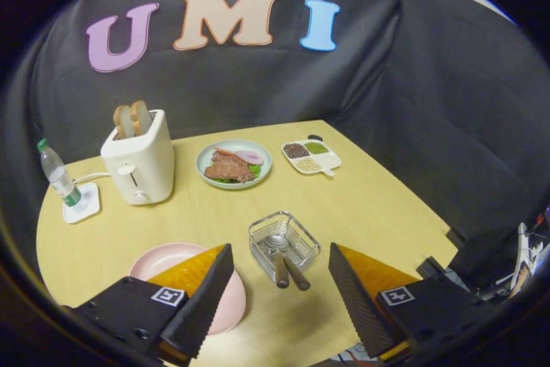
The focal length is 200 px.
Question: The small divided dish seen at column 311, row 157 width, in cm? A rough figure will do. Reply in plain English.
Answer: Width-wise, the small divided dish seen at column 311, row 157 comes in at 17 cm.

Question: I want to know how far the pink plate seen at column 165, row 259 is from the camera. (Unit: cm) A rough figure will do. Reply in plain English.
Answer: The range from the camera to the pink plate seen at column 165, row 259 is 27 cm.

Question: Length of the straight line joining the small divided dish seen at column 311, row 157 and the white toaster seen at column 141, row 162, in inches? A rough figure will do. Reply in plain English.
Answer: A straight line from the small divided dish seen at column 311, row 157 to the white toaster seen at column 141, row 162 would be 18 in long.

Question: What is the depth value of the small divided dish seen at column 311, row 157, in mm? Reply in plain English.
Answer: From where the picture was taken, the small divided dish seen at column 311, row 157 is about 579 mm away.

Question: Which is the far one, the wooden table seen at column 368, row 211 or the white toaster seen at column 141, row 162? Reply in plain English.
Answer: Between the wooden table seen at column 368, row 211 and the white toaster seen at column 141, row 162, the object deeper in the scene is the wooden table.

